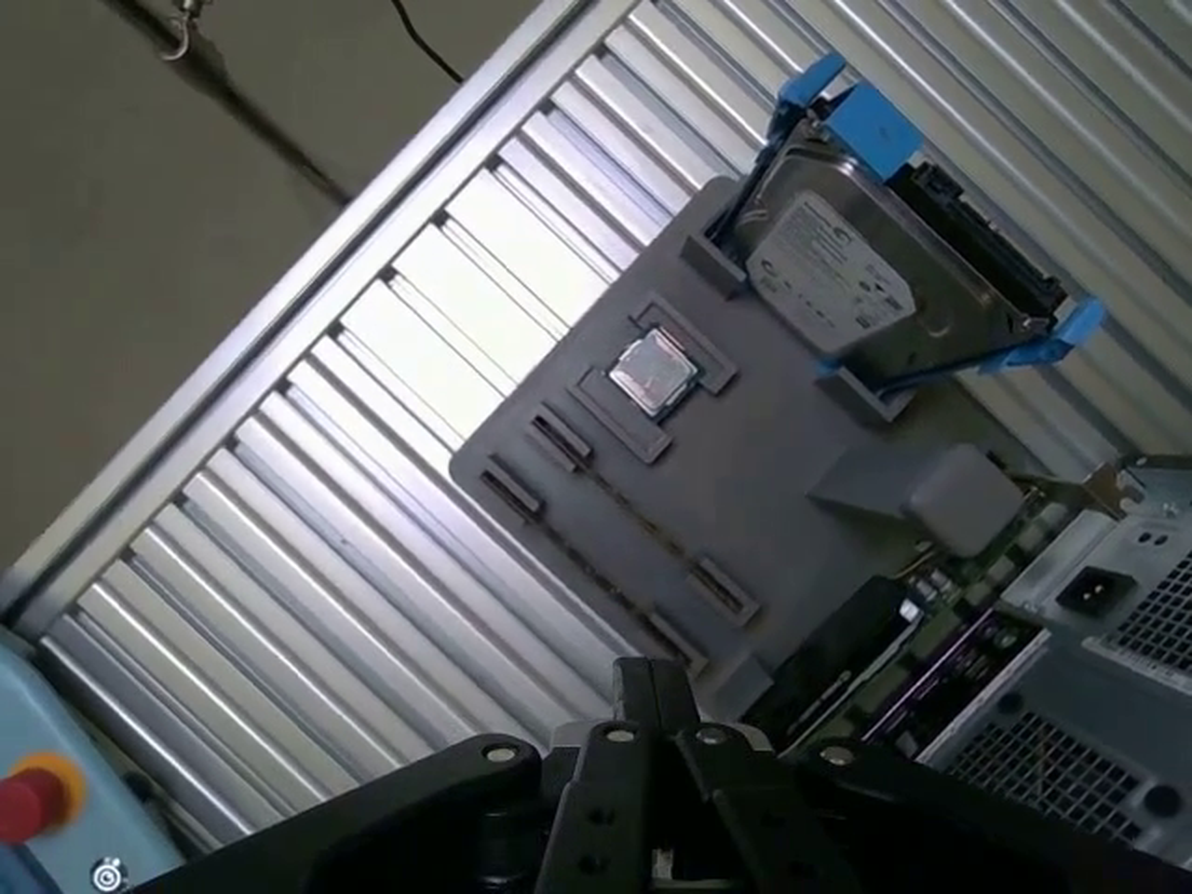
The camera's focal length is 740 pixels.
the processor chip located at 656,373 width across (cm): 3.4
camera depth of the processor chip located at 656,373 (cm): 35.8
